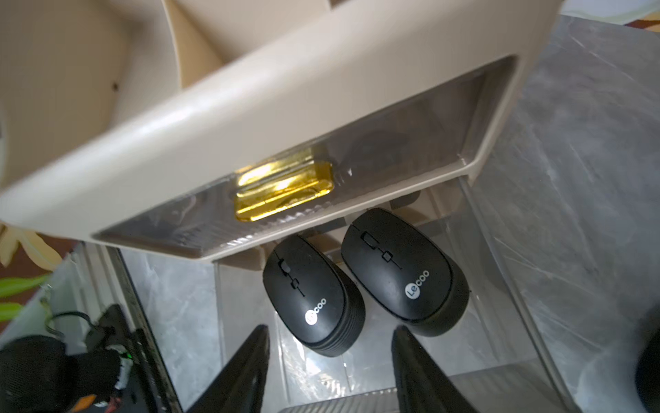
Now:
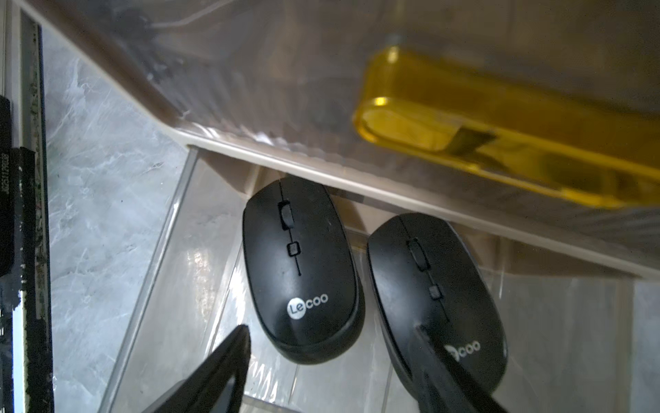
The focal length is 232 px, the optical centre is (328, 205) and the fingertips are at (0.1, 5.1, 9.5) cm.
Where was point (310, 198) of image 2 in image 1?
[293, 248]
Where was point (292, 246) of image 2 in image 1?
[293, 282]
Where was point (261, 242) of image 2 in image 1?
[278, 291]
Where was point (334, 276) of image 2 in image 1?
[324, 285]
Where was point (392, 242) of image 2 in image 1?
[352, 242]
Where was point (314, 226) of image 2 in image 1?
[301, 263]
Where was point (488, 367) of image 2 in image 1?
[440, 281]
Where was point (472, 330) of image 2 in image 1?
[419, 266]
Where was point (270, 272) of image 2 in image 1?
[289, 305]
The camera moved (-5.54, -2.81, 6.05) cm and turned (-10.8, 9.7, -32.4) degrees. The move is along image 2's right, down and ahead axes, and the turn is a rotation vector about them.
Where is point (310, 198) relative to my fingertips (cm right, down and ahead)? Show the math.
Same point in image 1: (293, 248)
Lens distortion: small
Without the rotation = (293, 248) rotated by (10.8, -9.7, 32.4) degrees = (248, 169)
Shift in x = 248 − 310 = -62 px
Pixels from centre = 248 − 328 = -80 px
Depth = (focal length × move right − pixels from centre × move ahead) / shift = (232 × (-5.54) − (-80) × 6.05) / (-62) = (-1285.28 − (-484)) / (-62) = -801.28 / (-62) = 12.9 cm
Right of the camera = (x − centre x) × depth / focal length = (310 − 328) × 12.9 / 232 = -1.0 cm
Down from the camera = (y − centre y) × depth / focal length = (198 − 205) × 12.9 / 232 = -0.4 cm
Offset = (right, down, depth) − fingertips = (-1.0, -0.4, 12.9) − (0.1, 5.1, 9.5) = (-1.1, -5.5, 3.4) cm
Is that point where the fingertips would close? no
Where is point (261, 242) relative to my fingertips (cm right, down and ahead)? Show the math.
Same point in image 1: (278, 291)
Lens distortion: small, but non-square pixels can throw off triangulation
Depth by eye ≈ 12.7 cm
Right of the camera = (x − centre x) × depth / focal length = (261 − 328) × 12.7 / 232 = -3.7 cm
Down from the camera = (y − centre y) × depth / focal length = (242 − 205) × 12.7 / 232 = 2.0 cm
Offset = (right, down, depth) − fingertips = (-3.7, 2.0, 12.7) − (0.1, 5.1, 9.5) = (-3.8, -3.1, 3.2) cm
Is that point where the fingertips would close? no
